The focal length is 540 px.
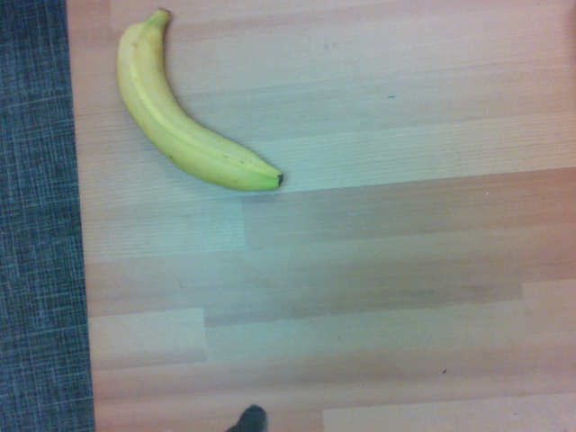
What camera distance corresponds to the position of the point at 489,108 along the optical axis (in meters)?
0.42

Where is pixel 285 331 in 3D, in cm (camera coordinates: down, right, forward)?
(9.5, -0.3, 42.9)

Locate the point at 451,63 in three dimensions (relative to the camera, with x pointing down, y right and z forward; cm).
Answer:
(-11.4, 12.5, 42.7)

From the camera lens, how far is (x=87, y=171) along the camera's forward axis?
44.8 centimetres

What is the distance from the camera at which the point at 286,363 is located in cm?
42.8

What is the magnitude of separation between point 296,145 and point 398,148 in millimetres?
80

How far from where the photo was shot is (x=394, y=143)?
0.43 metres

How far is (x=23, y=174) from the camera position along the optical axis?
36.30 inches

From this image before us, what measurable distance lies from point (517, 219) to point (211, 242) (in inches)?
9.36

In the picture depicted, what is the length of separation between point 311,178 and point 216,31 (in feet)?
0.47

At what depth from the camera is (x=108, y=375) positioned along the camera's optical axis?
0.44 metres

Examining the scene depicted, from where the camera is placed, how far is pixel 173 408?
17.07 inches

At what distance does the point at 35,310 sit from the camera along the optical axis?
2.999 feet

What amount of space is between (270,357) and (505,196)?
0.720 feet

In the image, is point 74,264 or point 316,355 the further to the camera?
point 74,264

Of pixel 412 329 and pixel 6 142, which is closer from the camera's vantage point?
pixel 412 329

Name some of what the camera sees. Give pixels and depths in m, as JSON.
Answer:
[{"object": "yellow banana", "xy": [185, 136], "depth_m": 0.413}]

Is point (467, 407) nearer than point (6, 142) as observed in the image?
Yes
